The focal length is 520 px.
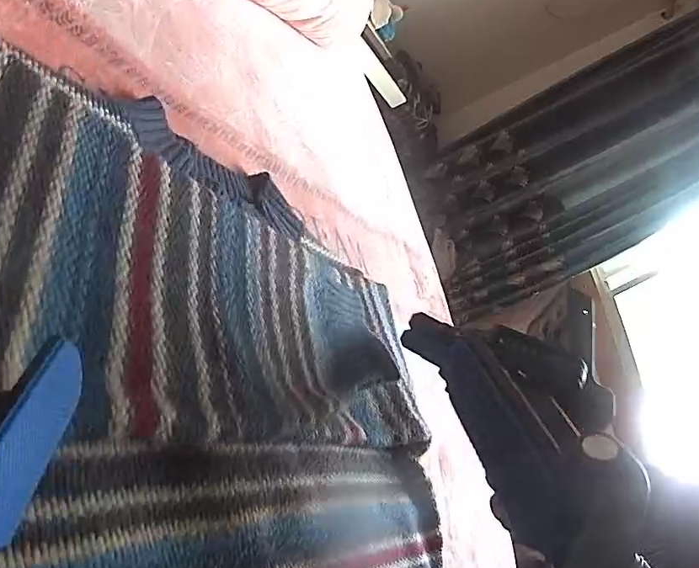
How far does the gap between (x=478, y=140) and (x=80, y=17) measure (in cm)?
270.7

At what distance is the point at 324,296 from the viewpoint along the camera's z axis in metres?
0.395

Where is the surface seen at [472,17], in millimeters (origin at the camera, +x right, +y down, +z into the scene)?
(634, -1244, 2212)

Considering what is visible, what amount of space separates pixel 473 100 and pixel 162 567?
9.908 ft

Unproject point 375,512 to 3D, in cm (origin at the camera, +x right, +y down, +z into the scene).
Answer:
(2.5, 17.7, 37.3)

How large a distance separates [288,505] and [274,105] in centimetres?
39.9

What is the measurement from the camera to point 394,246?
747mm

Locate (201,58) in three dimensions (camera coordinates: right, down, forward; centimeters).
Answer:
(-12.6, -19.6, 40.7)

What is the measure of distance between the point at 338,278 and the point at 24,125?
0.302m

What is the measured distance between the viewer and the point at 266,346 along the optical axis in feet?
0.988

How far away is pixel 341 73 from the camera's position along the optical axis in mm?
894

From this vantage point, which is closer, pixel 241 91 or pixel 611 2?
pixel 241 91

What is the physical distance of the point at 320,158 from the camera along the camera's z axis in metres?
0.590

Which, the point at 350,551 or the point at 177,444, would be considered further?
the point at 350,551

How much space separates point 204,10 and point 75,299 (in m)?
0.393

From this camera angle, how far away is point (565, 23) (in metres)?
2.399

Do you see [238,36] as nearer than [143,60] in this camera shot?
No

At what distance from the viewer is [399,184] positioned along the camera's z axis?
98.7cm

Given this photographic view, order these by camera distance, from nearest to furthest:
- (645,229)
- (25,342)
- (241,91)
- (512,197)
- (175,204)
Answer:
(25,342) < (175,204) < (241,91) < (645,229) < (512,197)

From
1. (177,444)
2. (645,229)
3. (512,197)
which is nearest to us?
(177,444)

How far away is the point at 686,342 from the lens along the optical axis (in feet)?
7.439

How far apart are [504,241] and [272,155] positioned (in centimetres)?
229.8

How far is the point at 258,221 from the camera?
0.331 meters
